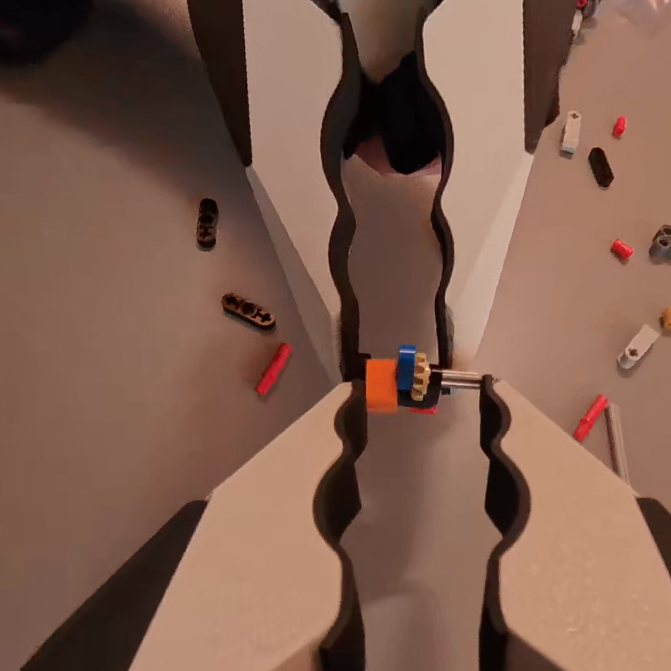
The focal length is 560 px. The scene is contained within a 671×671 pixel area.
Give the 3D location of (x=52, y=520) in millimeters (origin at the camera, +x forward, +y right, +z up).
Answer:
(201, -95, -67)

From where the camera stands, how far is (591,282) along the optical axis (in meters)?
0.26

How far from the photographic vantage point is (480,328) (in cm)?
15.0

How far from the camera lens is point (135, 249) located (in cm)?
26.4

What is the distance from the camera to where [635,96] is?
326 millimetres

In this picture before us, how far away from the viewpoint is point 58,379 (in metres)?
0.23

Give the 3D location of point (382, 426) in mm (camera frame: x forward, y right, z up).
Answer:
(218, 20, -39)

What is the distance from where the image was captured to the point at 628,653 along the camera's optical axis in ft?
0.19

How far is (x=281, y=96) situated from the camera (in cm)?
15.7

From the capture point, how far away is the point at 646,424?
0.22 m

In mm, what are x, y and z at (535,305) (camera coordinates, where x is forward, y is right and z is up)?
(249, 92, 11)

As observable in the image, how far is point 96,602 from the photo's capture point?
0.07 meters
